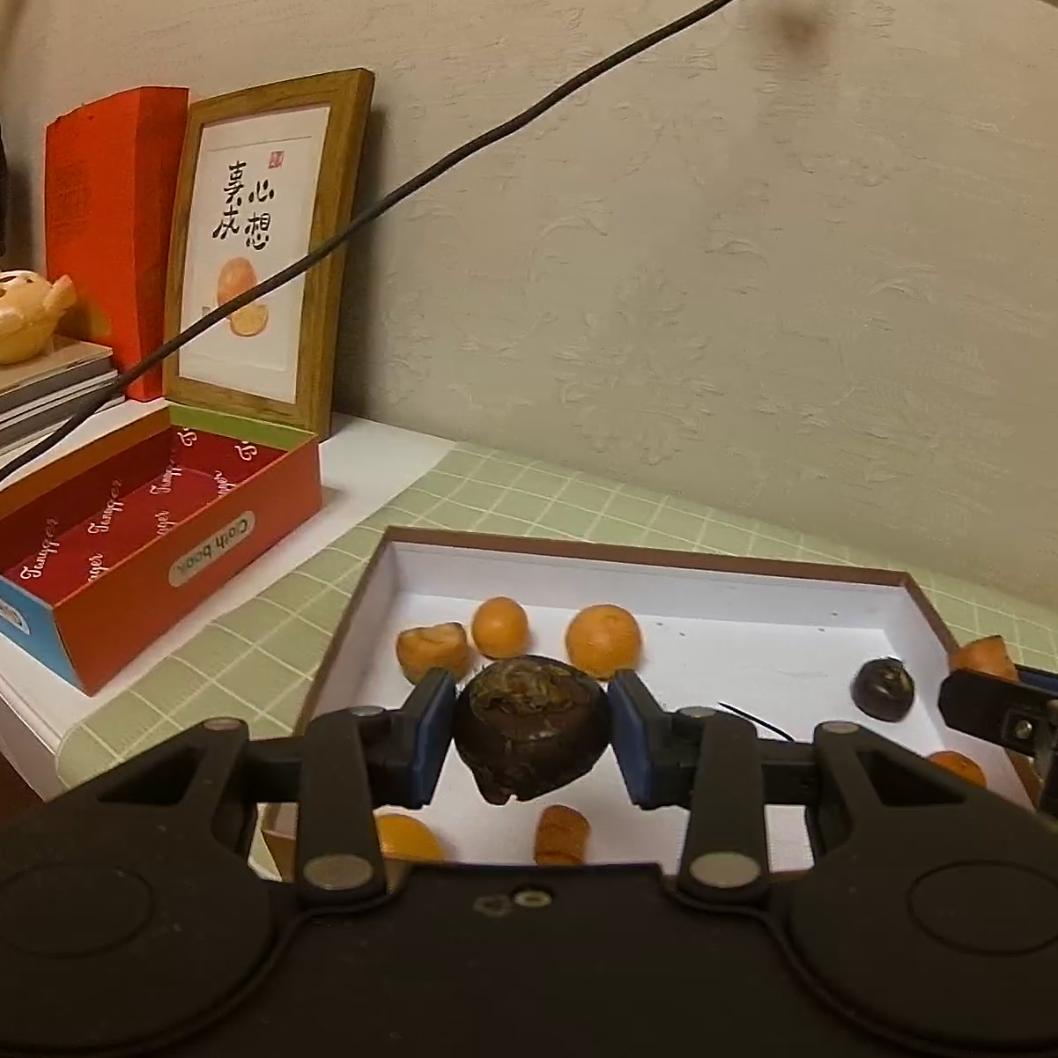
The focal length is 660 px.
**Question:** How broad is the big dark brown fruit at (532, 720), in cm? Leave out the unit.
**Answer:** 3.4

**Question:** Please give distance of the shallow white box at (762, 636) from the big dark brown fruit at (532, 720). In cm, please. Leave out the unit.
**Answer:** 27.7

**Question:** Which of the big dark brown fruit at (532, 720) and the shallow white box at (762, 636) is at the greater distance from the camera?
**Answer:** shallow white box

